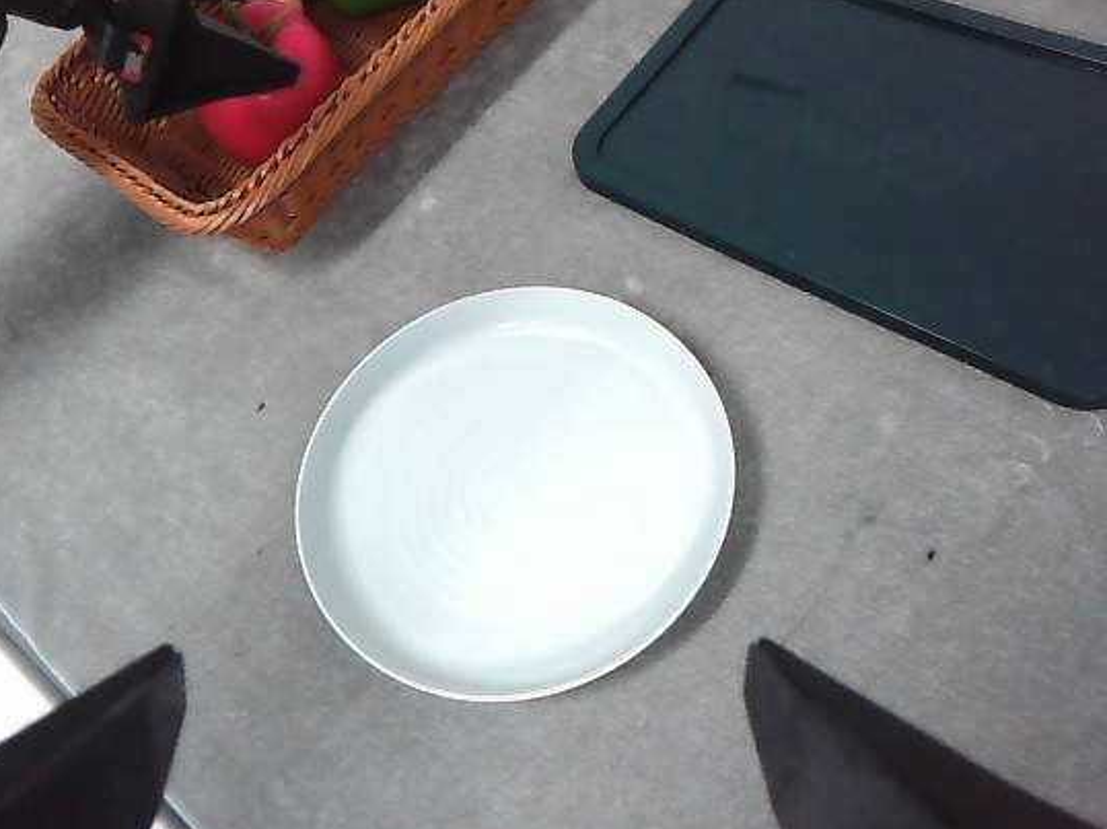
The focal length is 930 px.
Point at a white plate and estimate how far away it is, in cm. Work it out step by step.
Pixel: (515, 490)
Edges: (312, 595), (717, 393)
Size in the image = √((717 − 312)² + (595 − 393)²) = 453 px
Real size ≈ 18.5 cm
Depth = focal length × real size / size in the image = 930 × 18.5 / 453 = 38.0 cm
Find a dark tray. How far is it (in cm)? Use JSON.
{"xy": [902, 163], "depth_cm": 40.9}
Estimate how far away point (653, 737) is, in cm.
34.0
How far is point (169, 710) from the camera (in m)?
0.12
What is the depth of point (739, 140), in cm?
44.1
